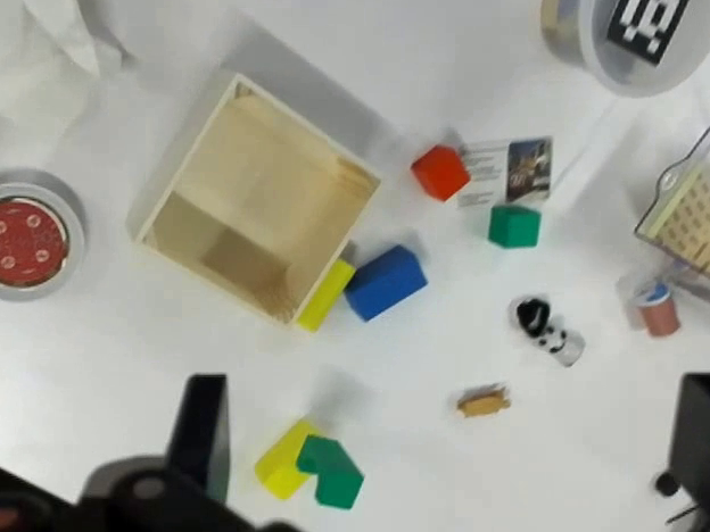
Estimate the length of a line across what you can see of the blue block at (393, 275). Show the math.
Real size ≈ 6.5 cm
Opposite edges: (349, 304), (419, 259)
Size in pixels = √((419 − 349)² + (304 − 259)²) = 83 px
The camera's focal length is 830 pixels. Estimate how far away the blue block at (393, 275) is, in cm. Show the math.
Depth = focal length × real size / size in pixels = 830 × 6.5 / 83 = 65.0 cm
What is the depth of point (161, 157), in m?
0.599
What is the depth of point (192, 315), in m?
0.644
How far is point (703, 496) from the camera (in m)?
0.148
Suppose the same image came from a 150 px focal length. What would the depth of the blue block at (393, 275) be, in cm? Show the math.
Depth = focal length × real size / size in pixels = 150 × 6.5 / 83 = 11.7 cm
